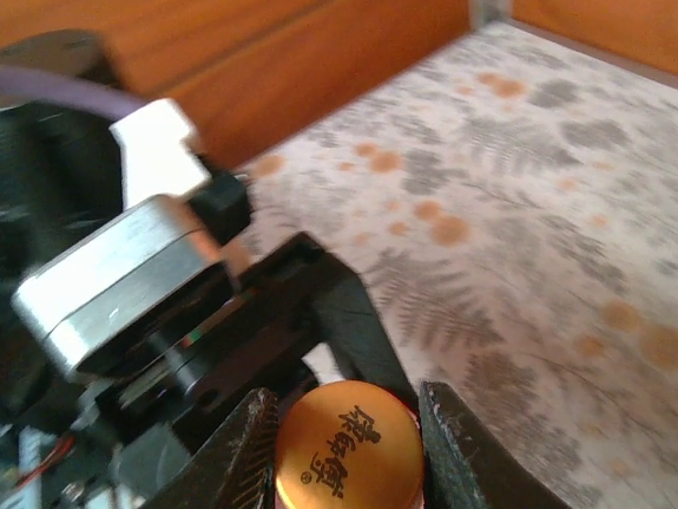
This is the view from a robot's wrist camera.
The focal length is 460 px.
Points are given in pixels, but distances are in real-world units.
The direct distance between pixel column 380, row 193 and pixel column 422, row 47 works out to 14.3 in.
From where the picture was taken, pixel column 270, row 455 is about 3.3 in away.
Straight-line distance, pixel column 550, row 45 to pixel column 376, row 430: 28.3 in.
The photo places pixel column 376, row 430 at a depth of 2.8 in.
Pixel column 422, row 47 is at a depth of 30.3 in.
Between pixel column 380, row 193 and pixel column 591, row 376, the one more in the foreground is pixel column 591, row 376.
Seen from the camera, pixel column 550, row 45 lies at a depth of 25.4 in.
